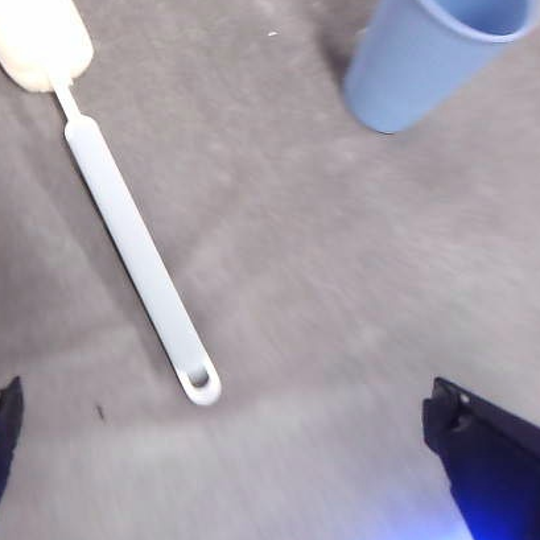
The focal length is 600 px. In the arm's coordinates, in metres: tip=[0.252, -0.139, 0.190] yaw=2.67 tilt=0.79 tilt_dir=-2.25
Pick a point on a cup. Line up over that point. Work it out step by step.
Cup: at (474, 13)
Spot straight below the gripper: (153, 478)
Offset right in the image ≈ 0.164 m
Offset up in the image ≈ 0.250 m
Image right, in the arm's axes = (cos(yaw), sin(yaw)) = (cos(2.67), sin(2.67)) = (-0.891, 0.454)
Image up, in the arm's axes = (-sin(yaw), cos(yaw)) = (-0.454, -0.891)
Move = offset right × image right + offset up × image up = 0.164 × (-0.891, 0.454) + 0.250 × (-0.454, -0.891) = (-0.260, -0.148) m
New position = tip + move = (0.252, -0.139) + (-0.260, -0.148) = (-0.008, -0.287) m
Distance to move = √((-0.260)² + (-0.148)²) = 0.299 m
Already lined up (within 0.02 m)? 0.299 ≥ 0.02, so no
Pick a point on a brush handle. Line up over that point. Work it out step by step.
Brush handle: at (136, 248)
Spot straight below the gripper: (153, 478)
Offset right in the image ≈ -0.017 m
Offset up in the image ≈ 0.114 m
Image right, in the arm's axes = (cos(yaw), sin(yaw)) = (cos(2.67), sin(2.67)) = (-0.891, 0.454)
Image up, in the arm's axes = (-sin(yaw), cos(yaw)) = (-0.454, -0.891)
Move = offset right × image right + offset up × image up = -0.017 × (-0.891, 0.454) + 0.114 × (-0.454, -0.891) = (-0.037, -0.109) m
New position = tip + move = (0.252, -0.139) + (-0.037, -0.109) = (0.215, -0.248) m
Distance to move = √((-0.037)² + (-0.109)²) = 0.115 m
Already lined up (within 0.02 m)? 0.115 ≥ 0.02, so no
